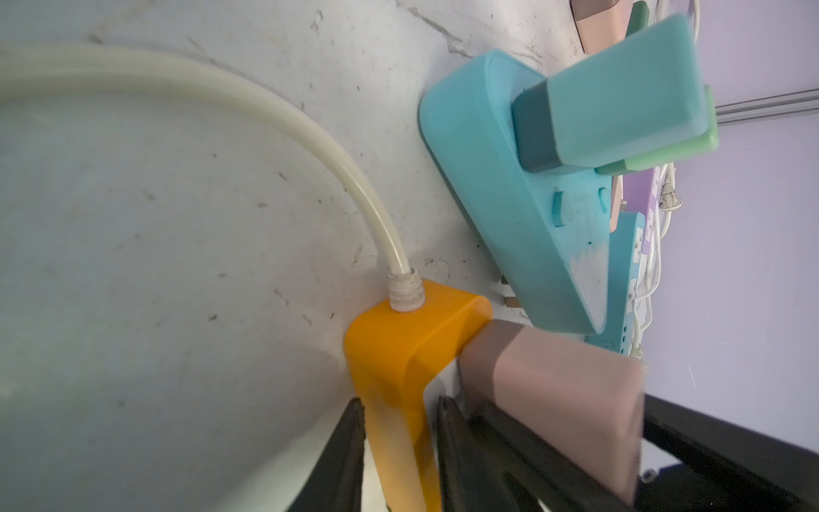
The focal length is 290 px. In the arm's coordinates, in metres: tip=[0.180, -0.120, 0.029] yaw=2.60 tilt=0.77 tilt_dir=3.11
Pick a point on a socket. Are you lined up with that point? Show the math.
Socket: pixel (399, 350)
Where the gripper would land, going straight down: (402, 418)
Offset right in the picture ≈ -0.004 m
Offset up in the picture ≈ 0.024 m
Picture right, in the arm's axes = (cos(yaw), sin(yaw)) = (cos(2.60), sin(2.60)) = (-0.857, 0.516)
Picture up, in the arm's axes = (-sin(yaw), cos(yaw)) = (-0.516, -0.857)
Move = offset right × picture right + offset up × picture up = -0.004 × (-0.857, 0.516) + 0.024 × (-0.516, -0.857) = (-0.009, -0.023) m
Target = tip + move = (0.180, -0.120) + (-0.009, -0.023) = (0.171, -0.143) m
Length of the move = √((-0.009)² + (-0.023)²) = 0.025 m
Lined up (within 0.02 m)? 0.025 ≥ 0.02, so no
